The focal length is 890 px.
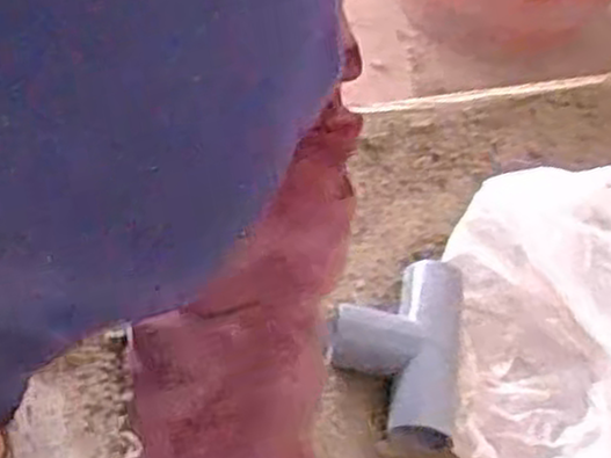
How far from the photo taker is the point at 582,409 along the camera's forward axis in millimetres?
406

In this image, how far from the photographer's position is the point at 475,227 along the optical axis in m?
0.444

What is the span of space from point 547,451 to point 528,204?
0.109 m

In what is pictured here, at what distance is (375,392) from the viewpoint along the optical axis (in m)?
0.404

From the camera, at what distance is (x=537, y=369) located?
429 millimetres

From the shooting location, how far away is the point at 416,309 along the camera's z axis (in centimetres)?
41.7

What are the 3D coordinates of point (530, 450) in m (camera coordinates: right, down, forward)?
(0.095, 0.095, 0.402)

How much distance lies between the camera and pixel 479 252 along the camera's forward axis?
445mm

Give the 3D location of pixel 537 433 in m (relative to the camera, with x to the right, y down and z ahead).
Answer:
(0.099, 0.089, 0.407)

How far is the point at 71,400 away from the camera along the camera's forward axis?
0.481m

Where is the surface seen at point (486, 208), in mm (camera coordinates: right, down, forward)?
(85, -11, 441)

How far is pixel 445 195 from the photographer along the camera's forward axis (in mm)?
489

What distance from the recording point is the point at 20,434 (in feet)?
1.512
